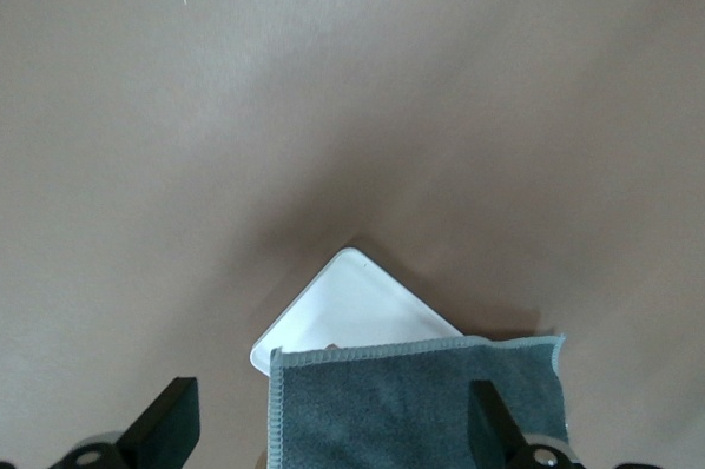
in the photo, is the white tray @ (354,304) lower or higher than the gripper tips higher
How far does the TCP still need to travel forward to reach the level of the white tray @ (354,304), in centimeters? 14.9 cm
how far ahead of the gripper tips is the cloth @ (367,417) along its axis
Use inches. 1.4 in
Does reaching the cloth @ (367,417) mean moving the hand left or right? right
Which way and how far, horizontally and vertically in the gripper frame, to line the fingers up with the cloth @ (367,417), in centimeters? right 1.2 cm / down 3.1 cm
